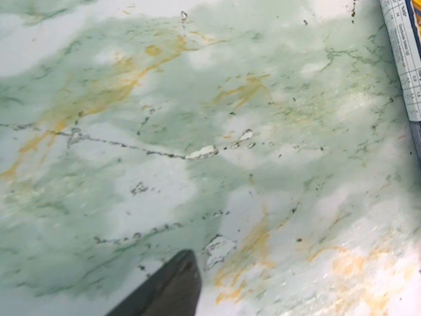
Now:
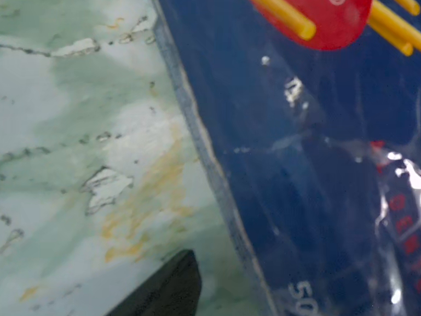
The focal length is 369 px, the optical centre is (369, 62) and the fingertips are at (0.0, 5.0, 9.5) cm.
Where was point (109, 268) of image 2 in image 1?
[218, 309]
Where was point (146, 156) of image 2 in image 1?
[246, 226]
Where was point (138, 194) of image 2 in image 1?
[239, 253]
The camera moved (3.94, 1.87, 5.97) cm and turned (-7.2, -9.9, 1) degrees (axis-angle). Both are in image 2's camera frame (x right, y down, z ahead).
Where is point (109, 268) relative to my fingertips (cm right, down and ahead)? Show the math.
Match in image 1: (218, 309)
Lens distortion: small
Without the rotation = (218, 309) rotated by (7.2, 9.9, -1) degrees = (299, 238)
Shift in x = 299 - 109 = 190 px
Pixels from centre = 299 - 369 = -70 px
Depth = (focal length × move right - pixels from centre × move ahead) / shift = (369 × 3.94 - (-70) × 5.97) / 190 = (1453.86 - (-417.9)) / 190 = 1871.76 / 190 = 9.9 cm
Right of the camera ≈ -7.0 cm
Down from the camera ≈ 5.2 cm
Offset = (right, down, depth) - fingertips = (-7.0, 5.2, 9.9) - (0.0, 5.0, 9.5) = (-7.0, 0.2, 0.4) cm
Between the fingers? no
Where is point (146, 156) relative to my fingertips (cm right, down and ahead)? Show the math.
Match in image 1: (246, 226)
Lens distortion: small
Without the rotation = (246, 226) rotated by (7.2, 9.9, -1) degrees = (320, 169)
Shift in x = 320 - 146 = 174 px
Pixels from centre = 320 - 369 = -49 px
Depth = (focal length × move right - pixels from centre × move ahead) / shift = (369 × 3.94 - (-49) × 5.97) / 174 = (1453.86 - (-292.53)) / 174 = 1746.39 / 174 = 10.0 cm
Right of the camera ≈ -6.1 cm
Down from the camera ≈ 2.4 cm
Offset = (right, down, depth) - fingertips = (-6.1, 2.4, 10.0) - (0.0, 5.0, 9.5) = (-6.1, -2.6, 0.5) cm
Between the fingers? no
